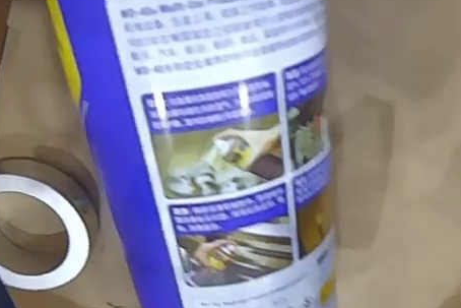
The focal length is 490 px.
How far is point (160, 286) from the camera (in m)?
0.13
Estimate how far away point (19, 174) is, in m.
0.17
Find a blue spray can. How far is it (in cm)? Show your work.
Position in the image: (200, 114)
Opposite edges: (66, 76), (327, 63)
Span in the image = √((327 - 66)² + (76 - 63)²) = 261 px
Actual span ≈ 5.9 cm
Depth = focal length · actual span / span in the image = 490 · 5.9 / 261 = 11.1 cm
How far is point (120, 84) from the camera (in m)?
0.10
